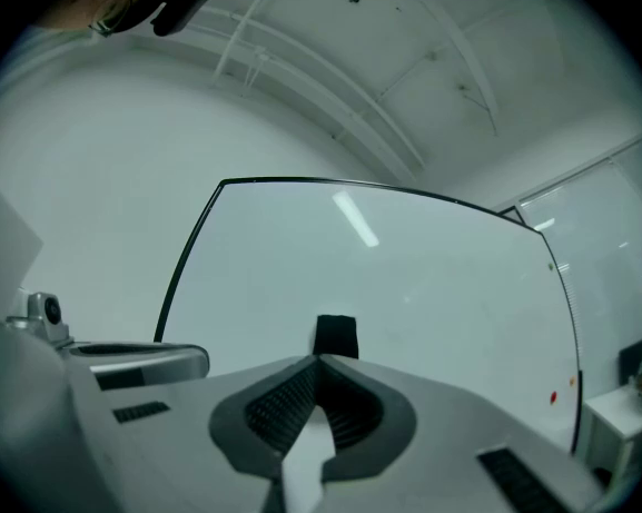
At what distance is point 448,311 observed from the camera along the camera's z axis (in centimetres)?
23.8

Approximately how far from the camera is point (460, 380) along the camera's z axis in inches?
7.03

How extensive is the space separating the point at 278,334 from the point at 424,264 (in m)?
0.277

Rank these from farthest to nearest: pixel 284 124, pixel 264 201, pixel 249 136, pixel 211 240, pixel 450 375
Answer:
pixel 284 124, pixel 249 136, pixel 264 201, pixel 211 240, pixel 450 375

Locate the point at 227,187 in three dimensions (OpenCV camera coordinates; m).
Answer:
(-0.231, -0.175, 0.373)

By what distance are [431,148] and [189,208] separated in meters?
2.691

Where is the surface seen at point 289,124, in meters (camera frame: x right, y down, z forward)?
(-0.281, -1.230, 1.333)

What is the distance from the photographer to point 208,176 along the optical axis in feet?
2.248

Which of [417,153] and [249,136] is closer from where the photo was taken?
[249,136]

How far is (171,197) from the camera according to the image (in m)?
0.540

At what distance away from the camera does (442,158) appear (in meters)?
1.747

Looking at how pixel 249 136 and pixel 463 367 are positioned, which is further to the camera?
pixel 249 136

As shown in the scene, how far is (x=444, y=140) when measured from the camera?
1695 millimetres

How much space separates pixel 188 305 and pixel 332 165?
162.2 centimetres

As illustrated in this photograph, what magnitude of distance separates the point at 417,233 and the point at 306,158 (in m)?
1.256

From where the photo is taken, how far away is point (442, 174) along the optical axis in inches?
68.13

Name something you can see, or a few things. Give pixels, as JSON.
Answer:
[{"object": "eraser", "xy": [335, 335]}]

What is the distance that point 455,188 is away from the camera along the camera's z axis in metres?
1.570
